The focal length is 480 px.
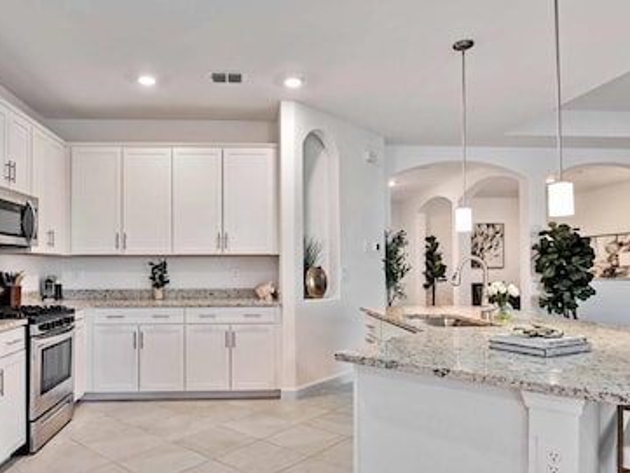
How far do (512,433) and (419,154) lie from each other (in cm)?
523

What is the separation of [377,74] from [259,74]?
3.08 ft

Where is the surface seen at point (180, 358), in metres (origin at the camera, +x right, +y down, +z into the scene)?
(-1.24, 1.12, 4.24)

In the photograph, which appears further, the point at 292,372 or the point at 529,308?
the point at 529,308

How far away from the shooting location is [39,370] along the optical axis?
311 centimetres

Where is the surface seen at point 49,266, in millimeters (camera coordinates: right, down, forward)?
(-2675, 301, 4561)

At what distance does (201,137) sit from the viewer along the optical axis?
509 cm

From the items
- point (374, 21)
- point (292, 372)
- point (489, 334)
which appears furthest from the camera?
point (292, 372)

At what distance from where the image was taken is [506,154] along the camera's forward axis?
21.4 ft

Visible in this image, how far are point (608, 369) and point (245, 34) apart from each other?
8.84 feet

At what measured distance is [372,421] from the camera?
1795 mm

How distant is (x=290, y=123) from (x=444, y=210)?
8196 mm

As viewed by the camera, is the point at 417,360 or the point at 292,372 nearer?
the point at 417,360

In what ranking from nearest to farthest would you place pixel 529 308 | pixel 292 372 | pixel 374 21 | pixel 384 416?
pixel 384 416 < pixel 374 21 < pixel 292 372 < pixel 529 308

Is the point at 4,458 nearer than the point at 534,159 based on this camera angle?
Yes

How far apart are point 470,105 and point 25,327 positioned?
13.9 feet

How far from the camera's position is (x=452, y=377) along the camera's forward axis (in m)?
1.58

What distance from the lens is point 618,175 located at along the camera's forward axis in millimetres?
8781

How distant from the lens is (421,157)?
6.44m

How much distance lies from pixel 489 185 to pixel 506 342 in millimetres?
8397

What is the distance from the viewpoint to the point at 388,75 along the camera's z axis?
3970mm

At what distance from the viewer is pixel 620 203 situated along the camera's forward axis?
9307 mm

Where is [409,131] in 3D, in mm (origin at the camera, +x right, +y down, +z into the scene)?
(1048, -1188, 5732)
